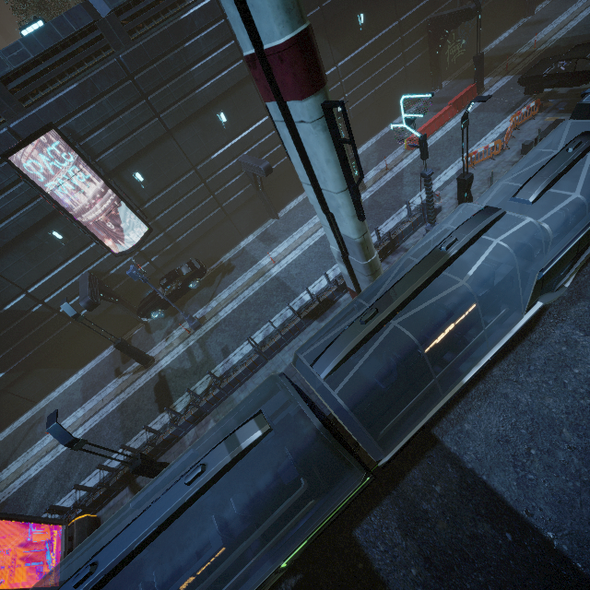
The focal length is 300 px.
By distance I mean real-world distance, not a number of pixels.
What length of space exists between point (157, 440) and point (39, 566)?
6.67 metres

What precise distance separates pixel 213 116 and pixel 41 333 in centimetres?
1678

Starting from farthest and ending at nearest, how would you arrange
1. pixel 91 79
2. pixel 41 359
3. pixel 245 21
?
pixel 41 359, pixel 91 79, pixel 245 21

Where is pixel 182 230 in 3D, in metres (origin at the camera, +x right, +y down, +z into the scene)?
(-7.45, -4.26, 19.62)

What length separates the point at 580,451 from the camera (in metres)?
8.69

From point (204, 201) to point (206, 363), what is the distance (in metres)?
10.7

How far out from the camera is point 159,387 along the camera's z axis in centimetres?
1608

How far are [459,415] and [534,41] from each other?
3050 centimetres

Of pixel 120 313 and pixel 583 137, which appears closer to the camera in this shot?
pixel 583 137

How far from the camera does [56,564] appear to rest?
1066cm

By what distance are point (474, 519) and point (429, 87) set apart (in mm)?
29967

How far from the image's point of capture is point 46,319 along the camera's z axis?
17953 mm

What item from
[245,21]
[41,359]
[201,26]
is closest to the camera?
[245,21]

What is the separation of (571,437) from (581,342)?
344 centimetres

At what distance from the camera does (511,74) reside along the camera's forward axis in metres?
21.6

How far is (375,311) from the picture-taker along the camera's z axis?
693cm

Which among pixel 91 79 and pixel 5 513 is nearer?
pixel 5 513

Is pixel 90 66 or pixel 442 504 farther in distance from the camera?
pixel 90 66

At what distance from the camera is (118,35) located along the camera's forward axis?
14.3m

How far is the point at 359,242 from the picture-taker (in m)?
9.84

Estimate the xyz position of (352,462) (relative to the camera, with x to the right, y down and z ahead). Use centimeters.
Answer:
(141, 408, 720)

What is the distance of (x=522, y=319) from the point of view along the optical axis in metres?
8.75

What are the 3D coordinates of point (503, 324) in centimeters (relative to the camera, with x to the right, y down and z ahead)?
(611, 85, 863)
